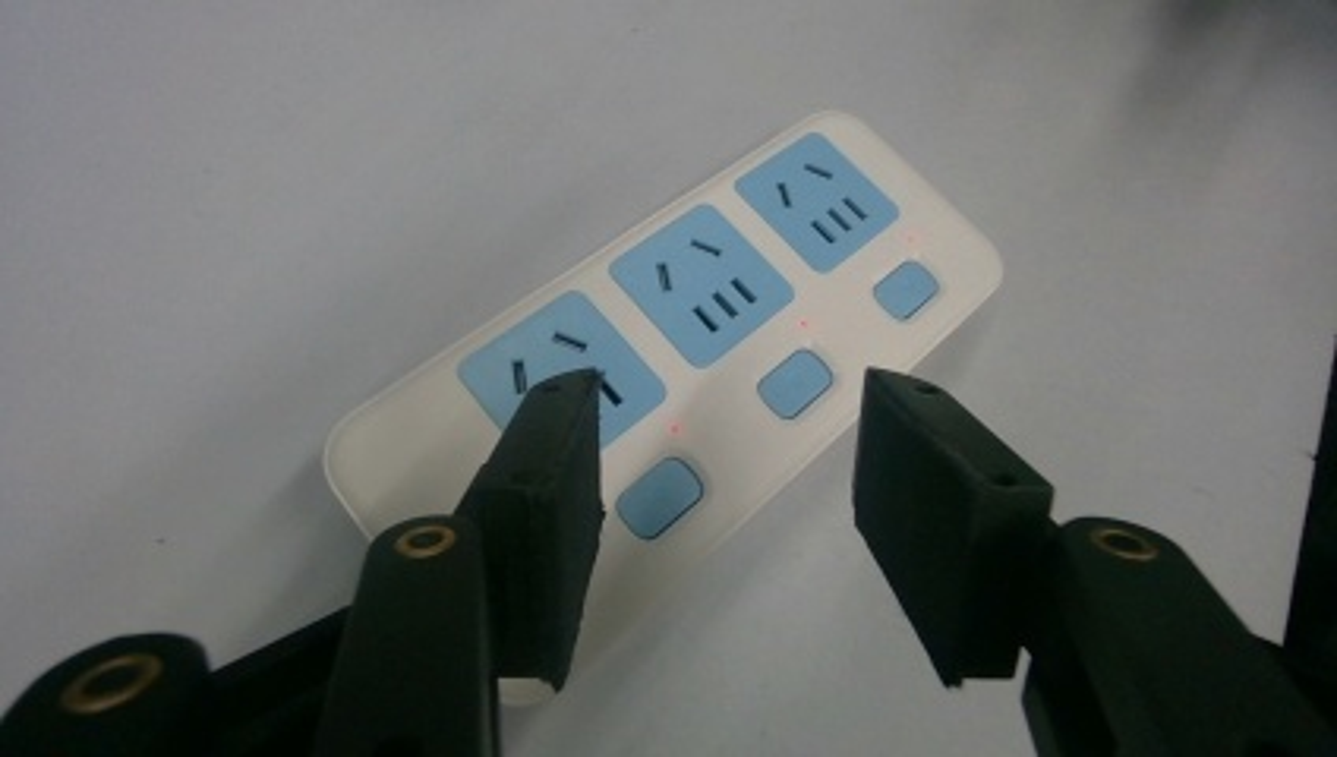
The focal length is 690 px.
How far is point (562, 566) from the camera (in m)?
0.078
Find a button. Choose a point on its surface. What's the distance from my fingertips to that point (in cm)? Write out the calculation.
Where the fingertips would meet: at (727, 424), depth ~ 11.4 cm
Button: at (657, 499), depth ~ 14.7 cm
Ahead = object depth - fingertip depth = 14.7 - 11.4 = 3.3 cm
Right of the fingertips ~ -1.2 cm
Down from the fingertips ~ 1.8 cm
Total distance = sqrt(ahead**2 + right**2 + down**2) = sqrt(3.3**2 + (-1.2)**2 + 1.8**2) = 3.9 cm
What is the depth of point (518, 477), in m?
0.077
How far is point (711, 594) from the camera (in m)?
0.169
